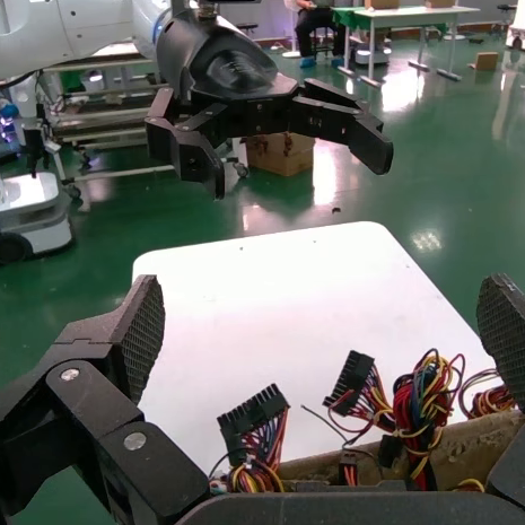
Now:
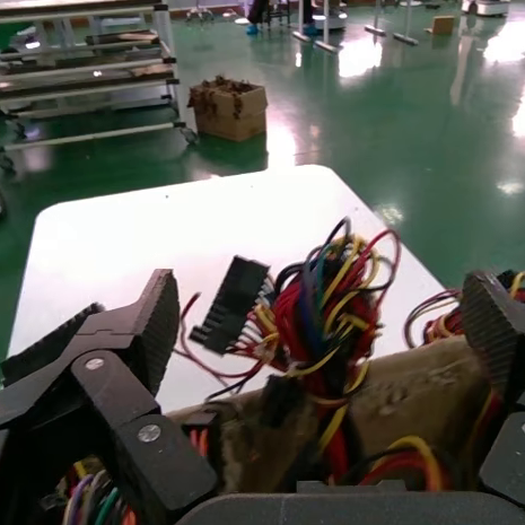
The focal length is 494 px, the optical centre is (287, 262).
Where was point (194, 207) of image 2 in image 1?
[266, 259]
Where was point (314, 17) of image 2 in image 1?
[359, 52]
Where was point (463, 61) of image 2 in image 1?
[506, 97]
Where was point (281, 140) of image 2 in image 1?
[326, 176]
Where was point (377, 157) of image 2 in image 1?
[420, 194]
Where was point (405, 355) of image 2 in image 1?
[465, 424]
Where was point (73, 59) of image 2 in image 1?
[136, 97]
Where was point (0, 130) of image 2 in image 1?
[69, 160]
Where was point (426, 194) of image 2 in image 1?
[467, 233]
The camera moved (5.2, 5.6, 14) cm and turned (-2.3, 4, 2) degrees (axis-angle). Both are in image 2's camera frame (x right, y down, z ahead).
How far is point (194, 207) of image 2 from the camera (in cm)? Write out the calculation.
In image 1: (266, 259)
Lens distortion: small
Without the rotation = (266, 259) rotated by (2.3, -4, -2) degrees = (231, 240)
Parallax in x = 231 - 194 = 37 px
Pixels from centre = 231 - 287 = -56 px
Depth = (focal length × move right - pixels from centre × move ahead) / parallax = (494 × 5.2 - (-56) × 14) / 37 = (2568.8 - (-784)) / 37 = 3352.8 / 37 = 90.6 cm
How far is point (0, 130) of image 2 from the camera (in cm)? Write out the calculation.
In image 1: (69, 160)
Lens distortion: small
Without the rotation = (69, 160) rotated by (2.3, -4, -2) degrees = (20, 144)
Parallax in x = 20 - 0 = 20 px
Pixels from centre = 20 - 287 = -267 px
Depth = (focal length × move right - pixels from centre × move ahead) / parallax = (494 × 5.2 - (-267) × 14) / 20 = (2568.8 - (-3738)) / 20 = 6306.8 / 20 = 315.3 cm
